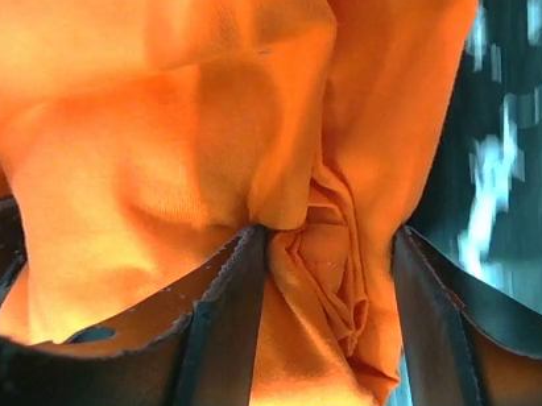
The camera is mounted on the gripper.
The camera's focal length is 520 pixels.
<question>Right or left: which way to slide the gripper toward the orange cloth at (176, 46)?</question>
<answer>Left.</answer>
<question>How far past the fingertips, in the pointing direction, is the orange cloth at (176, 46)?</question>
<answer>1.7 cm.</answer>
